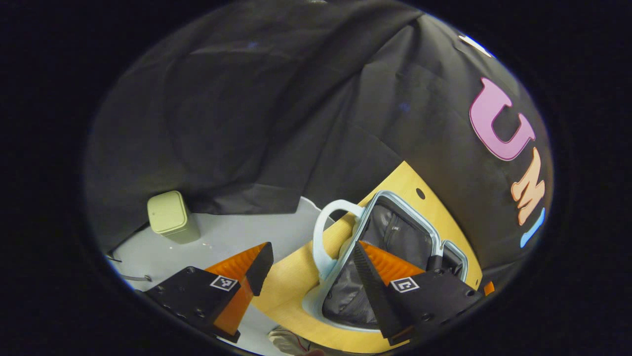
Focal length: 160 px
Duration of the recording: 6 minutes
Estimate the distance from the camera to the point at 361,253. I need it in centimetres.
11.4

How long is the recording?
The recording is 6 minutes long.

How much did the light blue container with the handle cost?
I can't tell the container's price from the photo.

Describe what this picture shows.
A fisheye view shows two black and orange gripper jaws near a pale blue container with a handle on a wooden board, with a small pale green box to the left and black cloth with colourful letters behind.

Report the depth value at the point at 222,237. I need it in centimetres.
75.3

Let me know whether the point at 317,183 is farther from the camera than 75 cm.
yes

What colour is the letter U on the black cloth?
Pinkish purple

I'd like the distance from the camera to the point at 401,201. I need it in centimetres.
30.4

